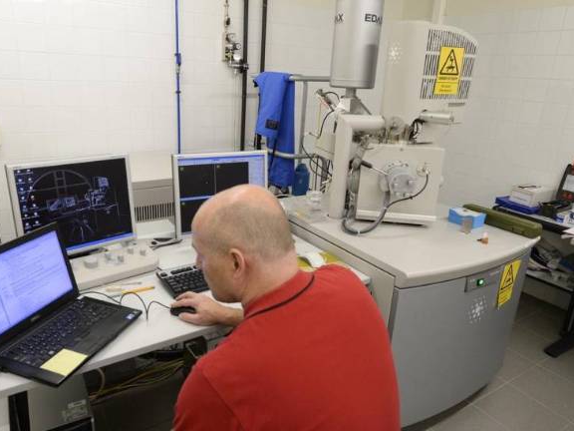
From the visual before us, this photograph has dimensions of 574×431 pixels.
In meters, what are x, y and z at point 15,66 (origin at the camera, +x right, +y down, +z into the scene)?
(-1.61, -0.89, 2.53)

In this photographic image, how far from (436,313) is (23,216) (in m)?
1.63

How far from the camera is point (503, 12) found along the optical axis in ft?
10.8

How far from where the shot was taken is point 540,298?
3.41 meters

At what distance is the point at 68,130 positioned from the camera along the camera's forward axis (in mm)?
2802

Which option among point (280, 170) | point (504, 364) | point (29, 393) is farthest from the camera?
point (280, 170)

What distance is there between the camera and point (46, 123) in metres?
2.71

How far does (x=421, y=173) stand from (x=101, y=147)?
2.11 m

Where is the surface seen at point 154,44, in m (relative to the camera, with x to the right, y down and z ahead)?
(-0.90, -1.17, 2.95)

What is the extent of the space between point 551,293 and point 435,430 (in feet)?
5.89

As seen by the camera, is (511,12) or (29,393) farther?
(511,12)

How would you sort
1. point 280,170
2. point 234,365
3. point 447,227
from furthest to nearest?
point 280,170, point 447,227, point 234,365

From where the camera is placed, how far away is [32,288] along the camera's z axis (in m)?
1.33

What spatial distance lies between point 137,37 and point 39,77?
26.5 inches

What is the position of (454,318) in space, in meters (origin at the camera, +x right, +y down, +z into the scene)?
(0.71, 0.44, 1.91)

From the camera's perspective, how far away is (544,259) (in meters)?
3.11

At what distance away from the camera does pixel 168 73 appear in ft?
10.0

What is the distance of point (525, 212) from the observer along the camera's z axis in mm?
3041

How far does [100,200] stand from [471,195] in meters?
3.04

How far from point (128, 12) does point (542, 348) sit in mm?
3390

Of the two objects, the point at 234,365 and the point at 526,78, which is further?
the point at 526,78

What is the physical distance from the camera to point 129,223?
178cm

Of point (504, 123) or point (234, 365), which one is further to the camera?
point (504, 123)
